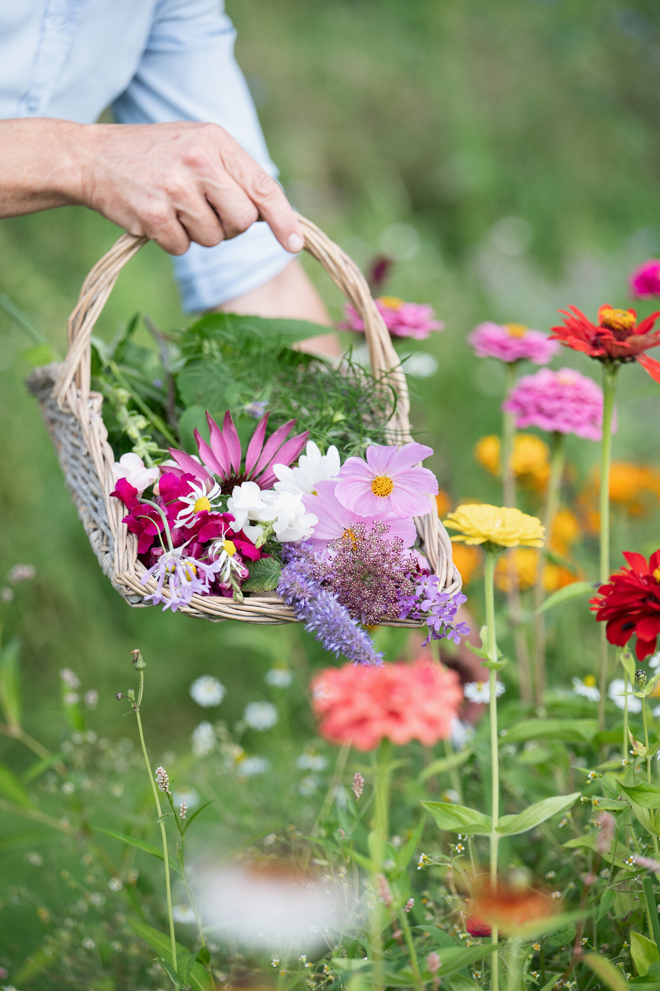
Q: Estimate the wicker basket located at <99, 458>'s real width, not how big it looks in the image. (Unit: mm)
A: ~277 mm
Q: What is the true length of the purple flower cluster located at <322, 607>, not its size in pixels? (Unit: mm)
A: ~90 mm
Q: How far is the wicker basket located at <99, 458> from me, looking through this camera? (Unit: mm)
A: ~729 mm
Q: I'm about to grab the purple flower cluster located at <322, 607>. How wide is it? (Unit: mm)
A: ~26 mm
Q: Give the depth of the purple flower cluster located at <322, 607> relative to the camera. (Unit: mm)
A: ~625 mm
